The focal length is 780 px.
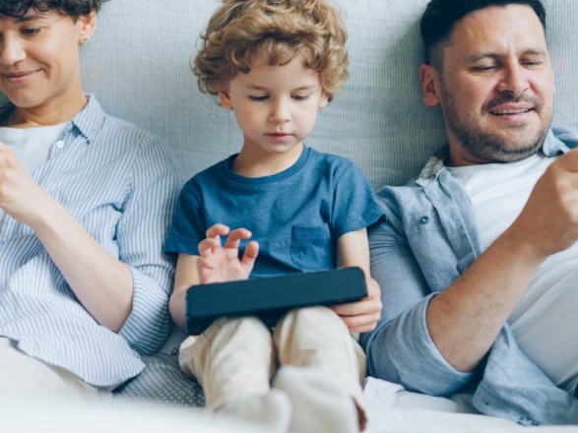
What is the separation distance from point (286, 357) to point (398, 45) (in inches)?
30.4

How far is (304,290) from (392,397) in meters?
0.28

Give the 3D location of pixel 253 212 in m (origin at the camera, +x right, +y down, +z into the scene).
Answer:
(-0.06, -0.01, 1.35)

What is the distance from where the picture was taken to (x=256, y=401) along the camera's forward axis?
29.2 inches

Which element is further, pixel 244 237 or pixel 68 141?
pixel 68 141

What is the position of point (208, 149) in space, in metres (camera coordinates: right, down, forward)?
(-0.16, -0.13, 1.55)

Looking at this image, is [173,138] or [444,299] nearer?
[444,299]

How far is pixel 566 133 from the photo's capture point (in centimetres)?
147

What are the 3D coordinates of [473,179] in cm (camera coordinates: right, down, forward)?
(34, -7, 143)

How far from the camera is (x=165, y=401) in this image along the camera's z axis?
1178 mm

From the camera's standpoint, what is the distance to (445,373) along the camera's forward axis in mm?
1191

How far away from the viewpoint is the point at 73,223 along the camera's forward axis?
1.23m

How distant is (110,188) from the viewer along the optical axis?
1399 mm

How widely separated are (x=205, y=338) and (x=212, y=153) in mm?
583

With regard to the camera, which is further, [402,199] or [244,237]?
[402,199]

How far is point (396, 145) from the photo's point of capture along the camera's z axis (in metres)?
1.54

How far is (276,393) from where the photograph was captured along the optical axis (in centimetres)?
74

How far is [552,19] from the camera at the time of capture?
5.00 ft

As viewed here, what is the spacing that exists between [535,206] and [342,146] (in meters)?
0.49

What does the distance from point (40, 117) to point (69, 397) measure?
0.58 meters

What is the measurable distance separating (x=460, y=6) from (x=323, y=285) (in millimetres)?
683
